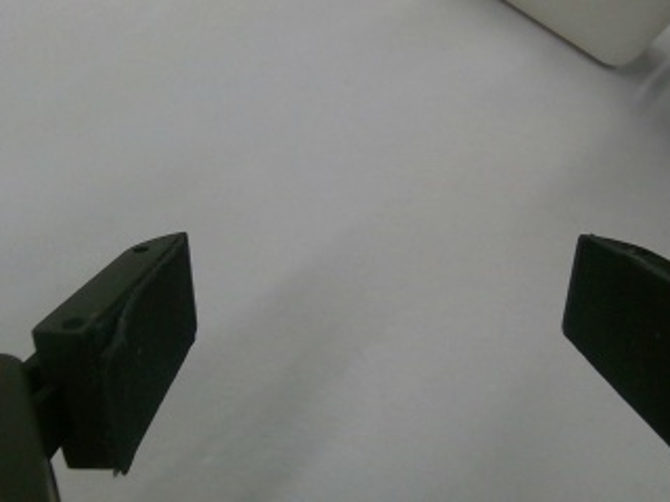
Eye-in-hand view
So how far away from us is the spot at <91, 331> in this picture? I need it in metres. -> Approx. 0.06 m.
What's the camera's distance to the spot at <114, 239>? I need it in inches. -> Approx. 7 in.
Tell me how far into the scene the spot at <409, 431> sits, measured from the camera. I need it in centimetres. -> Approx. 17 cm.
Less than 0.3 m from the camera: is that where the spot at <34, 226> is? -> Yes.
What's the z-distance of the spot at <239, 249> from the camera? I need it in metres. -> Approx. 0.19 m.
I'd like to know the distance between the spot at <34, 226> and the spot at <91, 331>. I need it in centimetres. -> Approx. 14 cm.
